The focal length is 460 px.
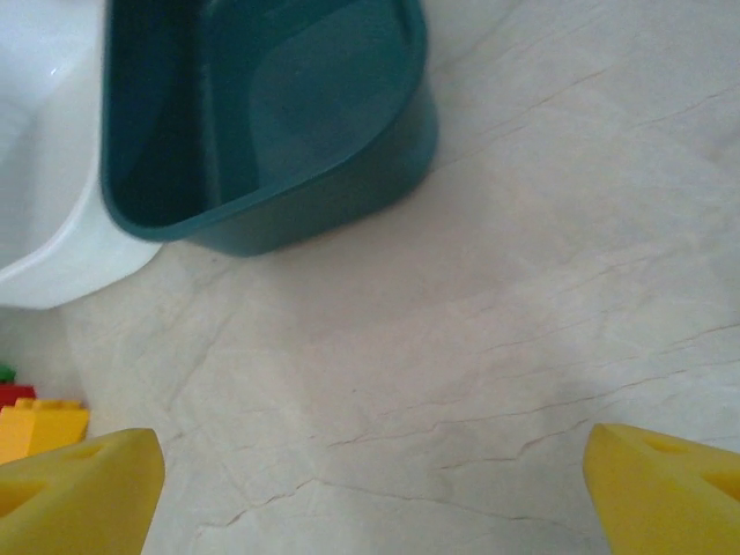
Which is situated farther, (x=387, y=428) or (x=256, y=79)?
(x=256, y=79)

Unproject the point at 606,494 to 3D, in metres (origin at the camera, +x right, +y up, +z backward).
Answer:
(0.046, -0.041, -0.086)

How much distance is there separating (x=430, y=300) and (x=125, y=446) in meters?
0.143

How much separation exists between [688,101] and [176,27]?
0.296m

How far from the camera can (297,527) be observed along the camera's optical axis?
199 mm

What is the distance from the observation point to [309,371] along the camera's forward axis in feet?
0.712

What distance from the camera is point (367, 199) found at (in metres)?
0.201

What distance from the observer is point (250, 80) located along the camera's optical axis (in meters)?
0.286

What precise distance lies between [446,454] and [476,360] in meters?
0.040

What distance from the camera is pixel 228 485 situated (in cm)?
21.9

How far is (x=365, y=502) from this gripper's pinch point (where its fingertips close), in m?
0.113

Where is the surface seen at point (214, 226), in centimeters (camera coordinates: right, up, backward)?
(-6.0, 2.1, -18.2)

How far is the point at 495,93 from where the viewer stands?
8.52 inches

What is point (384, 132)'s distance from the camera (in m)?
0.157

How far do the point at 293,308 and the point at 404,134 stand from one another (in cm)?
10.5

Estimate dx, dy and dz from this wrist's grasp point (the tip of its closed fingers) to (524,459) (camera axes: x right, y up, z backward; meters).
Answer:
(0.059, -0.033, -0.078)

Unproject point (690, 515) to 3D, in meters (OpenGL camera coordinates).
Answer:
(0.046, -0.034, -0.064)

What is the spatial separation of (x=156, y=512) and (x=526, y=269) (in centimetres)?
21.8

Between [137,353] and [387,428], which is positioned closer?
[387,428]

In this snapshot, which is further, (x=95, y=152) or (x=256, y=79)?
(x=256, y=79)

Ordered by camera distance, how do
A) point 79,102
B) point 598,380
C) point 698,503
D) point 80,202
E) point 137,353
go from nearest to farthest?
1. point 698,503
2. point 598,380
3. point 80,202
4. point 137,353
5. point 79,102

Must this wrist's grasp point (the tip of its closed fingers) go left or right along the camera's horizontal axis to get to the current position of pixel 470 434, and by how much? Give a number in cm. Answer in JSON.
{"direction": "right", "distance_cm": 4.1}

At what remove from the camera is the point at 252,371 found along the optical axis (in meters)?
0.230

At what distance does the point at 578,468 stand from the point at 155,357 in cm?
22.1

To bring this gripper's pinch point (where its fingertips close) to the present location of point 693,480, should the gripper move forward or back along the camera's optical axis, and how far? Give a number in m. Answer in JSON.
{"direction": "back", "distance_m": 0.027}

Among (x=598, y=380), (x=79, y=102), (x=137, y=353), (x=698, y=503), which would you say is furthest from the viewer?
(x=79, y=102)

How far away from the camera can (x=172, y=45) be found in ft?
0.948
